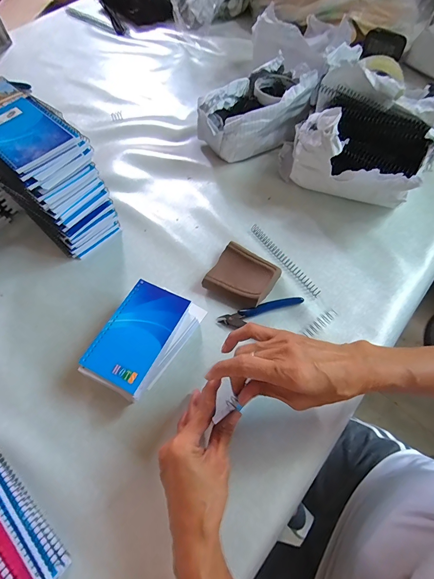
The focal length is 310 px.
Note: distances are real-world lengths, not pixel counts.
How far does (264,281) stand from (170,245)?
168mm

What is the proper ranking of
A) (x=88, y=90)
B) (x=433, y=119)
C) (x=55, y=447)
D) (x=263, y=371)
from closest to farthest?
(x=263, y=371), (x=55, y=447), (x=433, y=119), (x=88, y=90)

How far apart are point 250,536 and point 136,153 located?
63.7 centimetres

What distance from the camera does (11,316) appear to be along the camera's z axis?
0.461 meters

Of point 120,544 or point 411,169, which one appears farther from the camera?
point 411,169

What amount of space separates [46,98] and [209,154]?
44.5cm

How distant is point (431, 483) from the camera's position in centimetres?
37.8

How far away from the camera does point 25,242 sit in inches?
20.57

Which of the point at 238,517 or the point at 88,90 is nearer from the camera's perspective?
the point at 238,517

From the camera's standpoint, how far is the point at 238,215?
0.532m

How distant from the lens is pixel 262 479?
1.103 ft

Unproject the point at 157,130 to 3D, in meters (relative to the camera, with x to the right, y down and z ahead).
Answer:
(-0.125, -0.333, 0.658)

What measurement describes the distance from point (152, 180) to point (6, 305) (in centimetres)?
32.2

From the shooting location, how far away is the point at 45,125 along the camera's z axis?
400 millimetres

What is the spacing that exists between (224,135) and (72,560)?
1.975 feet

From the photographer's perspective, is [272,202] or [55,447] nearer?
[55,447]

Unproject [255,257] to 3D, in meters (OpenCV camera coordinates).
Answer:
(0.058, -0.048, 0.475)

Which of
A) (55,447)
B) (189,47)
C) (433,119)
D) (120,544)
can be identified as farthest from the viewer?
(189,47)

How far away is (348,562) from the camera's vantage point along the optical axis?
0.354 m

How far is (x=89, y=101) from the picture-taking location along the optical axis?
730 mm

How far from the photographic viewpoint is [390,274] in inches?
18.15

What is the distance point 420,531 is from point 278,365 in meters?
0.254

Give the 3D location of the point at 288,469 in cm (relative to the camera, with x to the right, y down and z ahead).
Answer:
(7.8, 19.7, 34.4)
